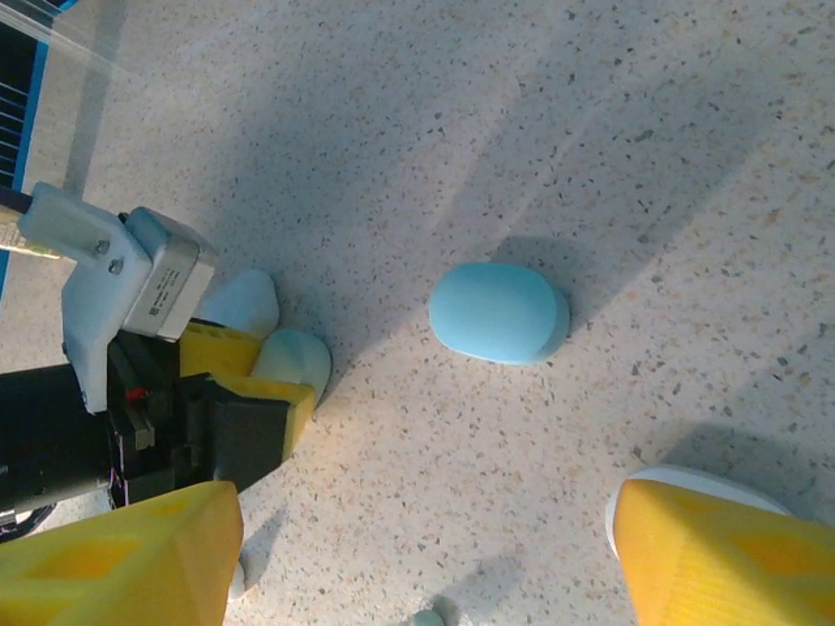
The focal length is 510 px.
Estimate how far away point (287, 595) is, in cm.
28.4
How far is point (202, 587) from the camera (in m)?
0.08
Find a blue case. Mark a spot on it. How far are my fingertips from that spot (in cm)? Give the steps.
Where the fingertips would meet: at (426, 507), depth: about 9.3 cm
Blue case: at (499, 312), depth: about 20.8 cm
Ahead = object depth - fingertip depth = 20.8 - 9.3 = 11.5 cm
Right of the fingertips: about 3.1 cm
Down from the fingertips: about -3.7 cm
Distance = sqrt(ahead^2 + right^2 + down^2) = sqrt(11.5^2 + 3.1^2 + (-3.7)^2) = 12.5 cm
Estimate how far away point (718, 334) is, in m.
0.19
